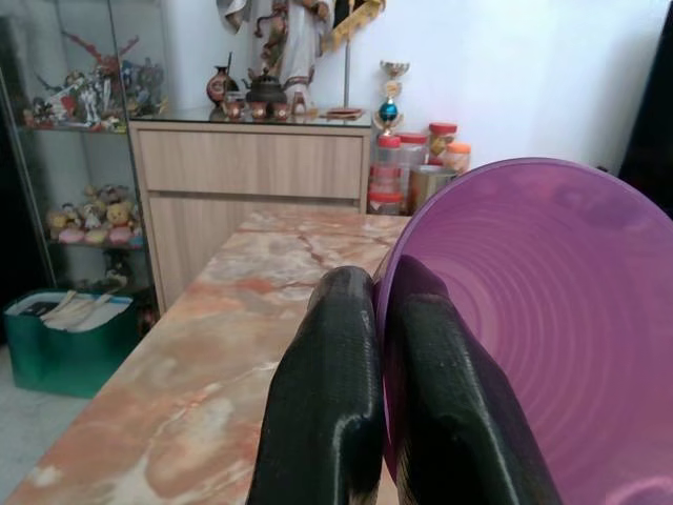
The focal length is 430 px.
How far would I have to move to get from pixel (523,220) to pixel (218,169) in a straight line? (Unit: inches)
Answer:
Around 39.4 in, point to point.
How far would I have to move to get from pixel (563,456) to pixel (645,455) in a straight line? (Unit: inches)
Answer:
Around 0.7 in, point to point.
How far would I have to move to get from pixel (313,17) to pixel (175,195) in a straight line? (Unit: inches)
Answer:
Around 25.2 in, point to point.
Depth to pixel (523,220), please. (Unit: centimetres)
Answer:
Depth: 12.1 cm.
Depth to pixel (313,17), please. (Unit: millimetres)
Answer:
Close to 1197 mm.
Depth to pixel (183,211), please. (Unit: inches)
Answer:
Maybe 42.9 in.
